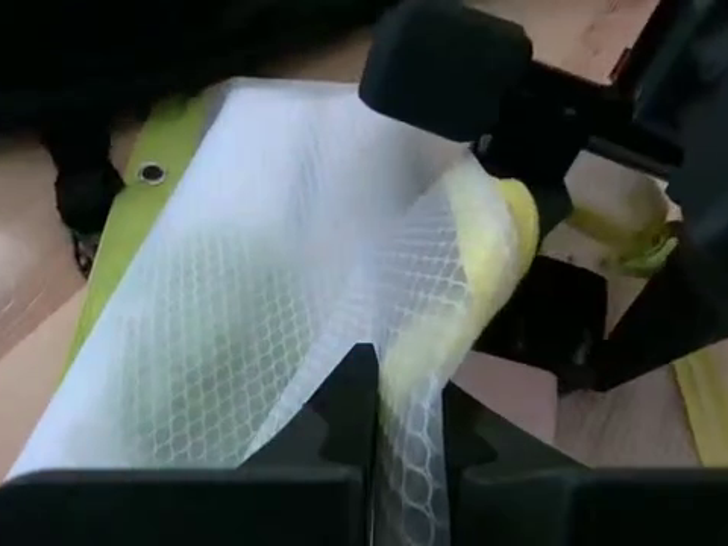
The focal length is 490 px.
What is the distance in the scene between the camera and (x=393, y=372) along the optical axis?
0.088 m

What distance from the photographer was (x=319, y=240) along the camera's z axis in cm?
18.9

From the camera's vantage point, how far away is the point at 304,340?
0.564 ft

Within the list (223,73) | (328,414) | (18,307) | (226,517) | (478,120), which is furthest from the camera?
(223,73)

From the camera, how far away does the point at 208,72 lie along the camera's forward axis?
23.4 centimetres

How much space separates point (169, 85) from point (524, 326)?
0.192 m

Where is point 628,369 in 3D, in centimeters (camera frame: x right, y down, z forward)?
(8.9, 3.2, 17.0)

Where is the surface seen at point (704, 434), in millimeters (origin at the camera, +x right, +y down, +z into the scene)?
(128, 61, 191)

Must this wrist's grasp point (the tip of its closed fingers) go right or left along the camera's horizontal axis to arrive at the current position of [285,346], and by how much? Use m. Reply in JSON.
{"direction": "left", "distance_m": 0.031}

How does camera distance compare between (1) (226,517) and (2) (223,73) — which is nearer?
(1) (226,517)

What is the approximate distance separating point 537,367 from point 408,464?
0.116m

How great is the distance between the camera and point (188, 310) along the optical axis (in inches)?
6.80

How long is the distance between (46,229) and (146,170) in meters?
0.049

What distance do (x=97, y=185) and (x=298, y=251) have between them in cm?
9.5

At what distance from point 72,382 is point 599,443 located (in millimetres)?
190

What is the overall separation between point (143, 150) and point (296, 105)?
2.92 inches

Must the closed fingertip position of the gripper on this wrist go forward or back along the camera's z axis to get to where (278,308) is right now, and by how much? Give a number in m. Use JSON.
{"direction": "forward", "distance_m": 0.067}

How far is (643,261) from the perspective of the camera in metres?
0.193

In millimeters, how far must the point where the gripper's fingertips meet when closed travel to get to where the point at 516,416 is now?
84

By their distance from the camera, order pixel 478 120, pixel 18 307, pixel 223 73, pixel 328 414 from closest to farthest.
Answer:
pixel 328 414 < pixel 478 120 < pixel 18 307 < pixel 223 73

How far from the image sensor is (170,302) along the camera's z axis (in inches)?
6.83

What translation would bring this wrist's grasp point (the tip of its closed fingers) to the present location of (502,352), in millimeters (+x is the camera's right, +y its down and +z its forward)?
(46, 8, 68)

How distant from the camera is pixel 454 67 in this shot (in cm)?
13.2

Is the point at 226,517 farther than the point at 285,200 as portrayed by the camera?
No

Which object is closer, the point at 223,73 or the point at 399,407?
the point at 399,407

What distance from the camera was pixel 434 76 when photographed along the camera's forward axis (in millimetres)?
133

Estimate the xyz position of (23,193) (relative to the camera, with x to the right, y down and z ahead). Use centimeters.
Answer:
(-15.2, -3.6, 20.8)
